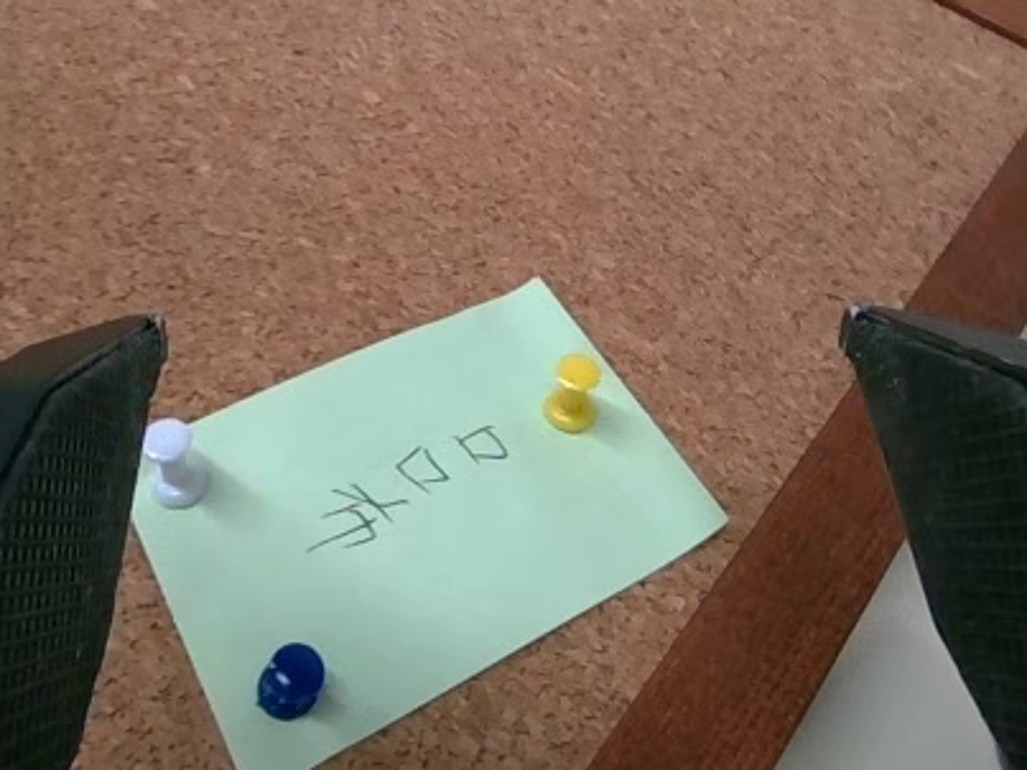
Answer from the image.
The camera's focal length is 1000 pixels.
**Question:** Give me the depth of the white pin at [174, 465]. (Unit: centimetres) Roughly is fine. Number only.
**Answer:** 14

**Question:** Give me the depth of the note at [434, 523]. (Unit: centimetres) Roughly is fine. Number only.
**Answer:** 14

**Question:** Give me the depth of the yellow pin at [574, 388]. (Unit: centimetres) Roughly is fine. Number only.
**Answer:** 15

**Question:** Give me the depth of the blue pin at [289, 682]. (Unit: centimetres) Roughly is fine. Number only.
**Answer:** 12

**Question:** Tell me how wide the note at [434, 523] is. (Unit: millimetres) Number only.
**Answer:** 50

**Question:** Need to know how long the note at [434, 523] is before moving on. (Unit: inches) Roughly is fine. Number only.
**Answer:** 3

